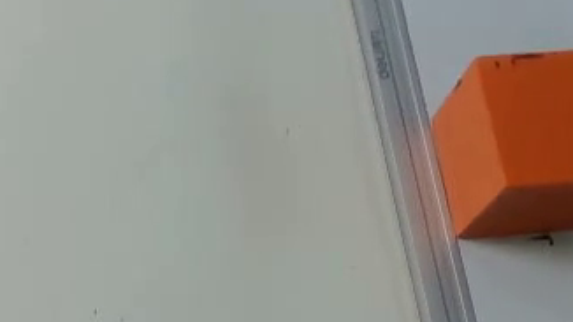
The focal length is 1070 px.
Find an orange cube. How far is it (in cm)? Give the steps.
Pixel: (531, 131)
Endpoints: (528, 54), (546, 231)
Size in pixels = sqrt((546 - 528)^2 + (231 - 54)^2) = 178 px
True size: about 6.7 cm
Depth = focal length * true size / size in pixels = 1070 * 6.7 / 178 = 40.3 cm
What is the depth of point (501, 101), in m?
0.377
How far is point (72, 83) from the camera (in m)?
0.430
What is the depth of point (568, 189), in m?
0.370
